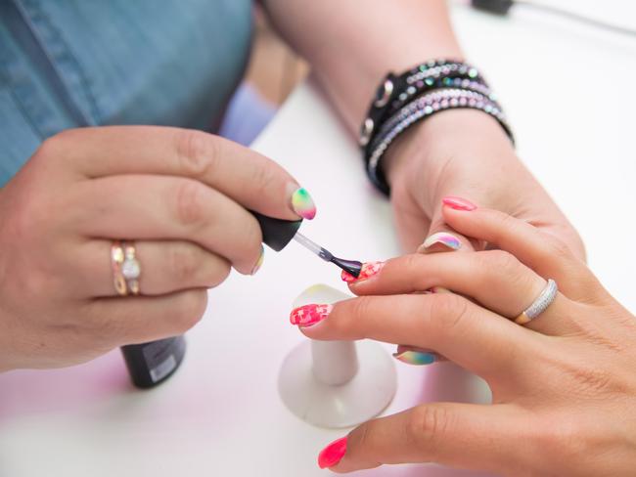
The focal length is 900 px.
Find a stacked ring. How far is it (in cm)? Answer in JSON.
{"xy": [125, 268], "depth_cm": 30.3}
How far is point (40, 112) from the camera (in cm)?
42.5
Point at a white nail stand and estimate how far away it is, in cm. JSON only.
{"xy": [336, 374], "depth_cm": 36.7}
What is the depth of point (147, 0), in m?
0.465
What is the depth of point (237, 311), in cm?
40.2
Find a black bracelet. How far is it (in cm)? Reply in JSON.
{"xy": [420, 105], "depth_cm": 42.9}
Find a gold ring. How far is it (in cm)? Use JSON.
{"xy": [117, 269], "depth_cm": 30.2}
